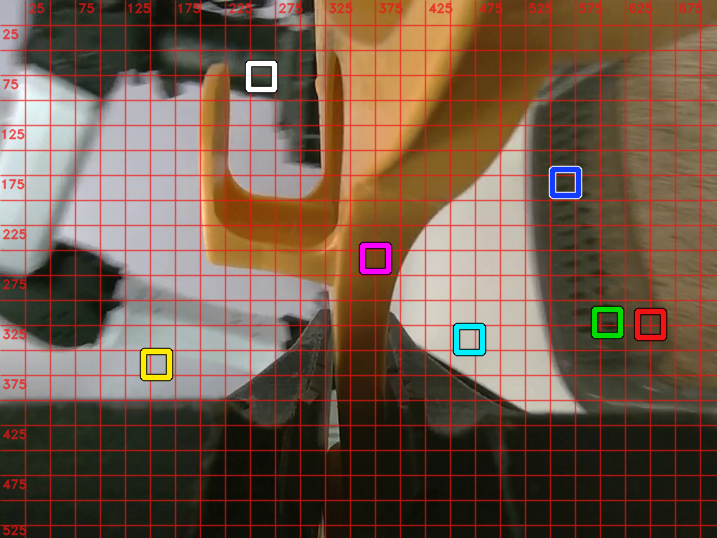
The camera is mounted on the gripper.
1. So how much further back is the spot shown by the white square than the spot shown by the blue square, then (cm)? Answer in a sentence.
It's 6.0 cm farther away.
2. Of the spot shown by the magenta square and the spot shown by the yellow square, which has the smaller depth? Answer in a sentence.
The spot shown by the magenta square is closer to the camera.
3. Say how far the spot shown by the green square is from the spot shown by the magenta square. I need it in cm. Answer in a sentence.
They're about 20.3 cm apart.
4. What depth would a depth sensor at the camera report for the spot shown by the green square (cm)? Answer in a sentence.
It's 23.2 cm away.
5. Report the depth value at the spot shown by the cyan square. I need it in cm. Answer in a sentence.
The camera is 44.3 cm from the spot shown by the cyan square.
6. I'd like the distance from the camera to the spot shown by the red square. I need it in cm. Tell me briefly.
About 21.5 cm.
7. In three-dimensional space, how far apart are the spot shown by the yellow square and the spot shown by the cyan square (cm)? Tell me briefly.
Best guess: 61.7 cm.
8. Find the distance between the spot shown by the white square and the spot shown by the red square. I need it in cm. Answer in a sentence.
My estimate is 30.3 cm.
